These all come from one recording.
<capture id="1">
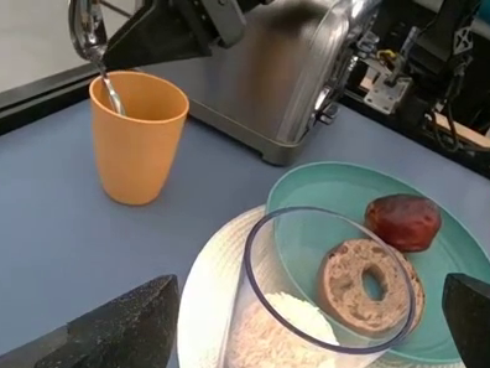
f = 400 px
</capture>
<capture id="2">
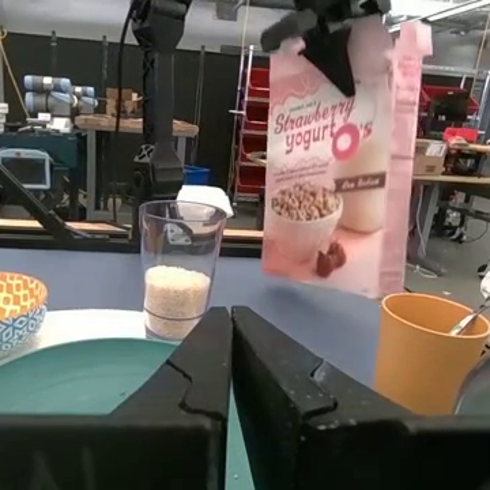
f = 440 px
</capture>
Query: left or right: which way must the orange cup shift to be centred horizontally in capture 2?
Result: left
